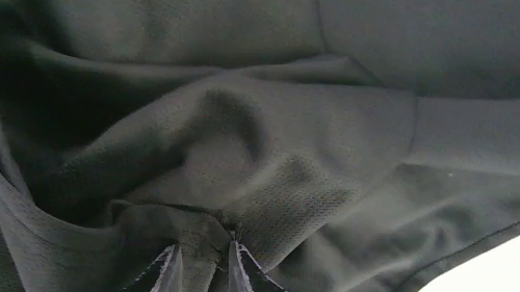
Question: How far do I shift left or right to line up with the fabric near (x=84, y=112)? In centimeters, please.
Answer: left: 3.9

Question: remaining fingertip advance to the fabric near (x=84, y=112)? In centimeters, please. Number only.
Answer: 2.8

